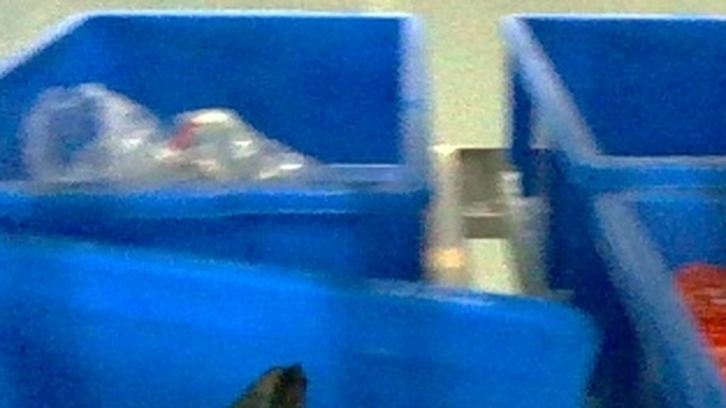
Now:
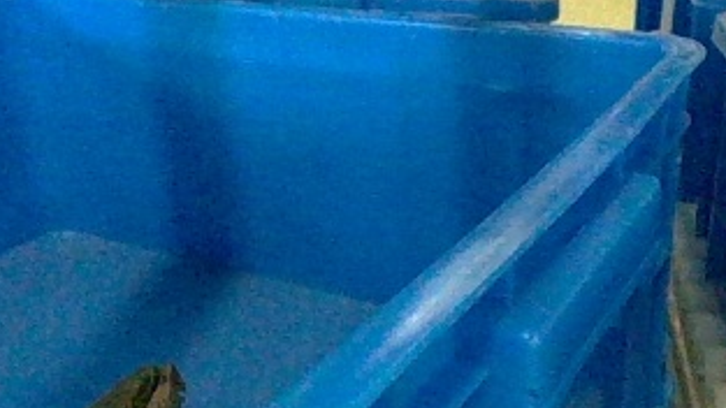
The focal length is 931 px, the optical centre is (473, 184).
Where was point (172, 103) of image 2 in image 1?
[19, 346]
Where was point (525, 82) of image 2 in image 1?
[407, 346]
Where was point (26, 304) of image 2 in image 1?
out of view
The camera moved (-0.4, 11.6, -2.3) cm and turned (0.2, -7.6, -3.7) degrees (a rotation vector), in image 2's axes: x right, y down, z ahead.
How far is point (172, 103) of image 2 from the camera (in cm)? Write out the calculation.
Match in image 1: (19, 346)
Lens distortion: small
Corrected for the turn = (19, 346) rotated by (-0.2, 7.6, 3.7) degrees = (154, 316)
Disparity in y = 316 - 103 = 213 px
Pixels from centre = 316 - 184 = 132 px
Depth = (focal length × move down - pixels from centre × move ahead) / disparity = (931 × 11.6 - 132 × (-2.3)) / 213 = (10799.6 - (-303.6)) / 213 = 11103.2 / 213 = 52.1 cm
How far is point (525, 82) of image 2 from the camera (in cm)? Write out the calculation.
Match in image 1: (407, 346)
Lens distortion: small
Corrected for the turn = (407, 346) rotated by (-0.2, 7.6, 3.7) degrees = (520, 349)
Disparity in y = 349 - 82 = 267 px
Pixels from centre = 349 - 184 = 165 px
Depth = (focal length × move down - pixels from centre × move ahead) / disparity = (931 × 11.6 - 165 × (-2.3)) / 267 = (10799.6 - (-379.5)) / 267 = 11179.1 / 267 = 41.9 cm
